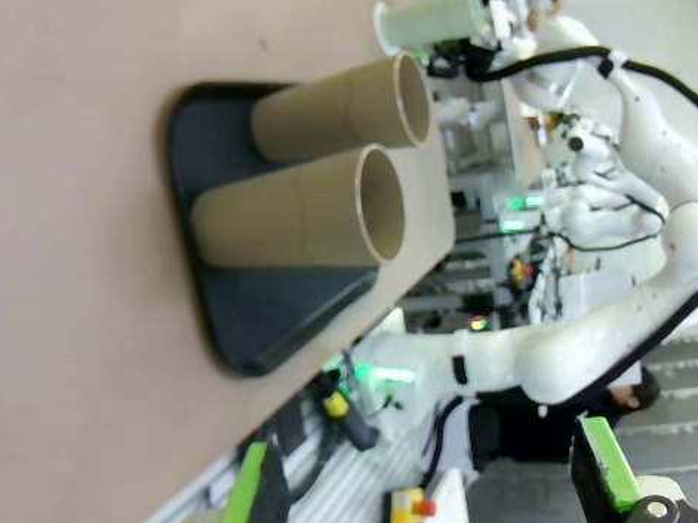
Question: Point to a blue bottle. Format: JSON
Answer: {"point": null}

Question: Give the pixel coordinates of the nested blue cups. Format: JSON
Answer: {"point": null}

